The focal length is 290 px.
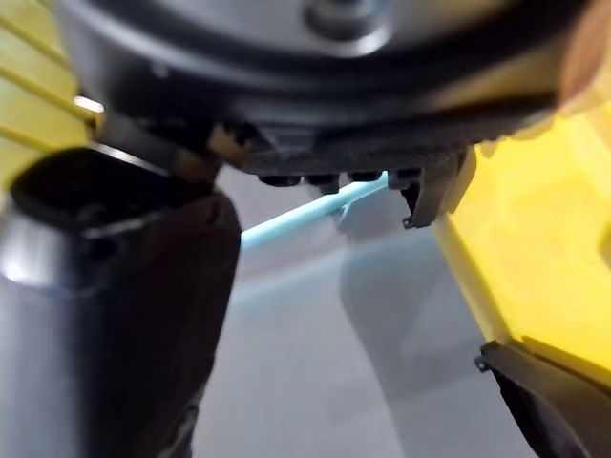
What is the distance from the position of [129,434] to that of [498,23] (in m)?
0.113

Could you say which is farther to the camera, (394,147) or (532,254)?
(532,254)

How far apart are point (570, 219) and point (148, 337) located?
14.4 centimetres

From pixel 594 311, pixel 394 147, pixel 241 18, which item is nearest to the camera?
pixel 241 18

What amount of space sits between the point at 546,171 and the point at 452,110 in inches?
2.73

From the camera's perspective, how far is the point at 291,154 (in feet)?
0.228

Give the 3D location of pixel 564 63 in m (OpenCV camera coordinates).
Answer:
(0.054, -0.037, 0.061)

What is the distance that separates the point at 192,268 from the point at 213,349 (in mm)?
34

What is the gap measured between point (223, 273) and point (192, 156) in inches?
1.23

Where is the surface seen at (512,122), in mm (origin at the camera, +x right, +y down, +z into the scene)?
(49, -28, 72)

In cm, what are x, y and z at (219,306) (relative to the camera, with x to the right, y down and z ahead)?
(-2.6, 2.0, 8.1)

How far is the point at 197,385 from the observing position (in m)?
0.085

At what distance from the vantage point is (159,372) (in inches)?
2.81

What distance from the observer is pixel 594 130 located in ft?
0.279

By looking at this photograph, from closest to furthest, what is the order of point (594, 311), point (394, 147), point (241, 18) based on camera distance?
point (241, 18) < point (394, 147) < point (594, 311)

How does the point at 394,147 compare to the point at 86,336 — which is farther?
the point at 394,147

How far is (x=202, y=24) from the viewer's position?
0.048 metres

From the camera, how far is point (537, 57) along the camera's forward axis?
0.059 m

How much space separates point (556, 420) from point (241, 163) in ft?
0.638

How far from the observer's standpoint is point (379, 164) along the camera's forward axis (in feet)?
0.287

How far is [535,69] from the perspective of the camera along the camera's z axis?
0.200ft

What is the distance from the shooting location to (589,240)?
0.104 metres

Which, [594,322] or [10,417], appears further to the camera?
[594,322]
